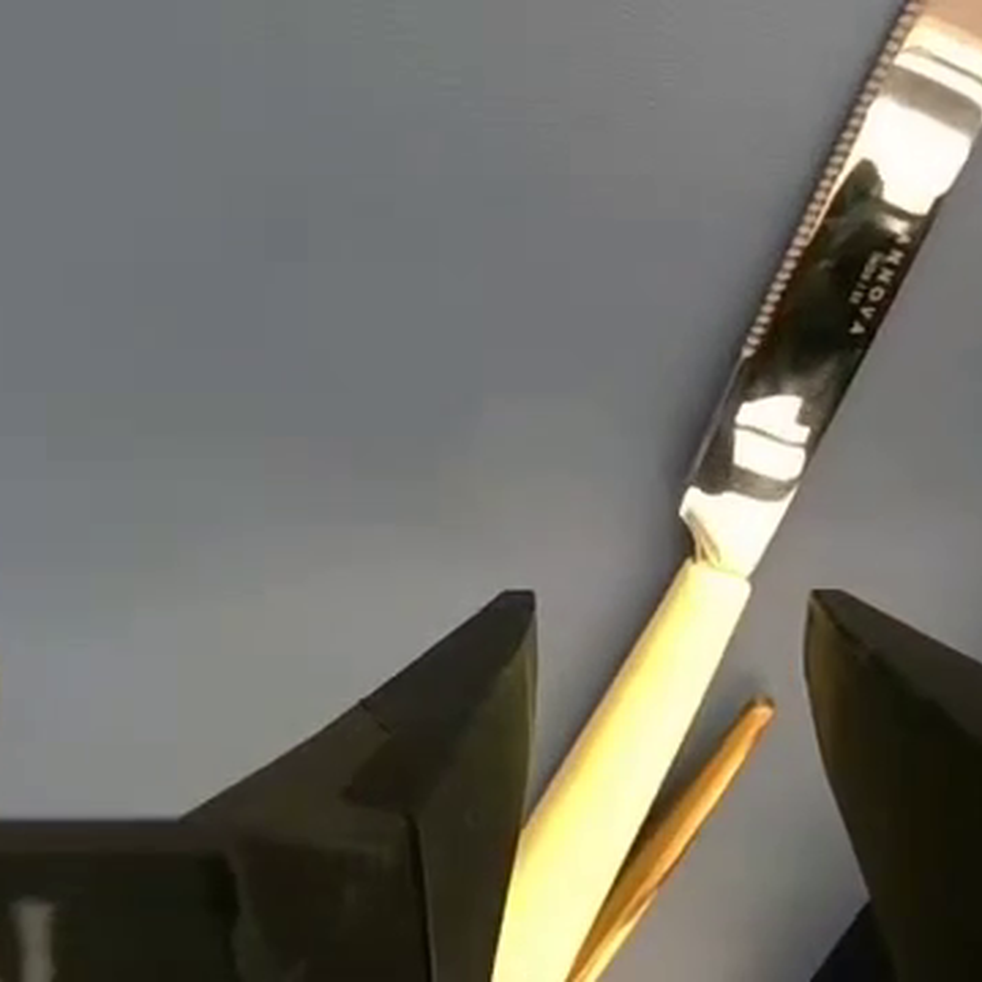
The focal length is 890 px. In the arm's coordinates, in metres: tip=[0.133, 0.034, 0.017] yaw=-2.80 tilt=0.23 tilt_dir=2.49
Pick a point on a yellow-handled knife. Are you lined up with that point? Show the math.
Yellow-handled knife: at (792, 451)
Going straight down, the gripper lands at: (650, 495)
Error right in the image ≈ 0.021 m
Error up in the image ≈ 0.007 m
Image right, in the arm's axes = (cos(yaw), sin(yaw)) = (cos(-2.80), sin(-2.80)) = (-0.942, -0.335)
Image up, in the arm's axes = (-sin(yaw), cos(yaw)) = (0.335, -0.942)
Move = error right × image right + error up × image up = 0.021 × (-0.942, -0.335) + 0.007 × (0.335, -0.942) = (-0.017, -0.014) m
New position = tip + move = (0.133, 0.034) + (-0.017, -0.014) = (0.116, 0.020) m
Length of the move = √((-0.017)² + (-0.014)²) = 0.022 m
Lined up (within 0.02 m)? 0.022 ≥ 0.02, so no
